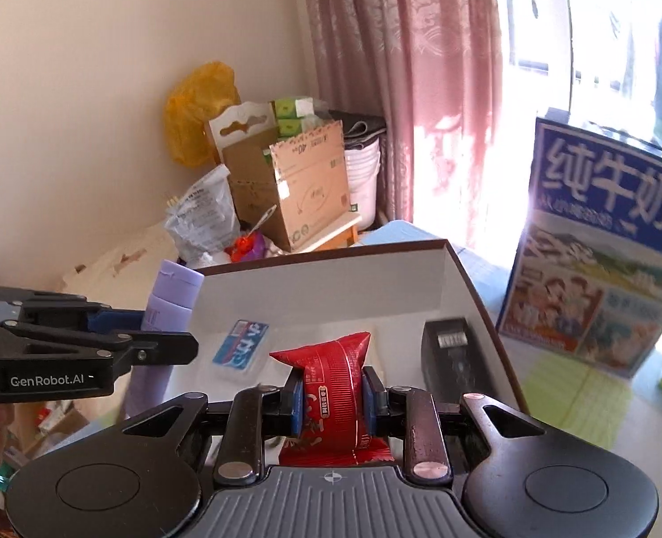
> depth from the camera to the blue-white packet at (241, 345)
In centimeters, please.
40.0
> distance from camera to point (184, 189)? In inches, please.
61.5
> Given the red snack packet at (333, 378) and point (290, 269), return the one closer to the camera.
red snack packet at (333, 378)
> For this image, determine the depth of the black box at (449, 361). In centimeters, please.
28.7
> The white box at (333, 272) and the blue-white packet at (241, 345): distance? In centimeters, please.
14.8
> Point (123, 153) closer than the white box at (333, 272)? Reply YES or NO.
NO
